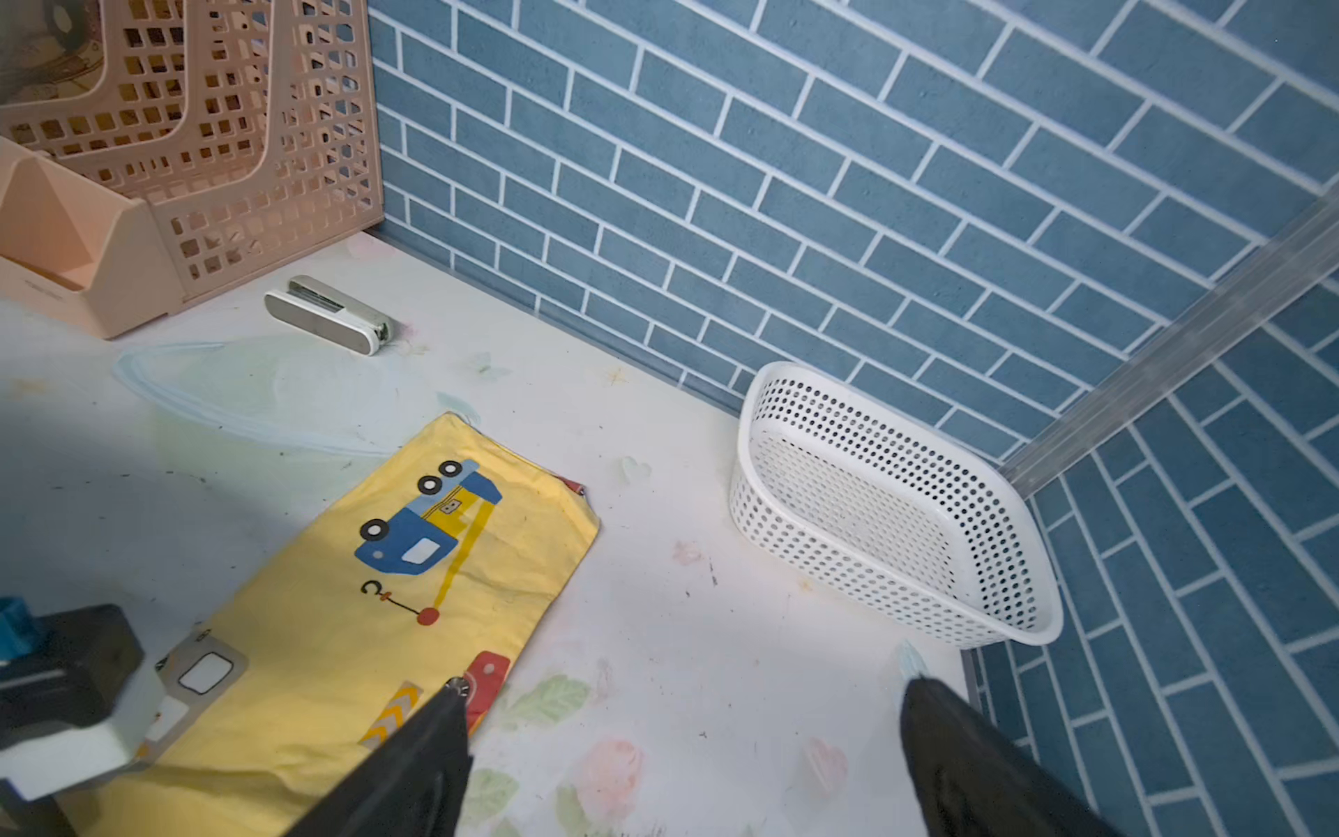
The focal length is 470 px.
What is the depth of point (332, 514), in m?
0.37
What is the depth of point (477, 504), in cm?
41.5
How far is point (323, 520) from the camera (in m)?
0.36
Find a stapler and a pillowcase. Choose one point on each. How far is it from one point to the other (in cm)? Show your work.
Stapler: at (330, 314), depth ~ 46.3 cm
Pillowcase: at (434, 579), depth ~ 36.2 cm
Gap in the image plane ~ 26.5 cm
Depth gap = 46.3 - 36.2 = 10.1 cm
Straight-line distance = sqrt(gap in the image plane**2 + depth gap**2) = sqrt(26.5**2 + 10.1**2) = 28.4 cm
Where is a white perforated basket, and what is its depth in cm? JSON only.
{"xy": [891, 522], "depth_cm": 58.8}
